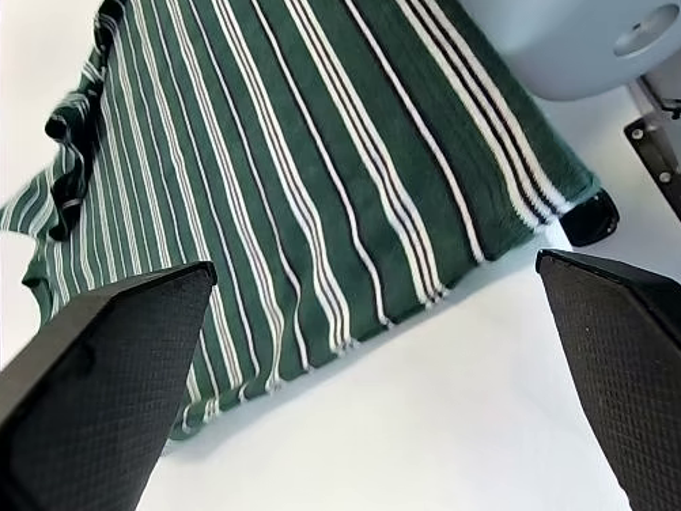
Prompt: Depth reading at the point at (568, 345)?
[A] 4.4 cm
[B] 2.2 cm
[C] 17.6 cm
[D] 8.8 cm
Response: [D]

Prompt: Find which of the point at (302, 30) and the point at (480, 248) lies farther from the camera.
[A] the point at (480, 248)
[B] the point at (302, 30)
Response: [B]

Prompt: Identify the one closer to the camera: the point at (129, 186) or the point at (644, 362).
[A] the point at (129, 186)
[B] the point at (644, 362)
Response: [B]

Prompt: Between the point at (302, 30) and the point at (129, 186), how far is it?
[A] 4.7 cm
[B] 9.6 cm
[C] 39.0 cm
[D] 19.3 cm
Response: [D]

Prompt: What distance is the point at (647, 320) from the camera at?
[A] 8.6 cm
[B] 6.1 cm
[C] 4.4 cm
[D] 3.1 cm
Response: [B]

Prompt: How distant is the point at (189, 330) from the point at (568, 345)?
[A] 8.2 cm
[B] 23.8 cm
[C] 14.0 cm
Response: [A]

Prompt: does the camera sit more than 4 cm from the point at (189, 330)
[A] Yes
[B] No
Response: [A]

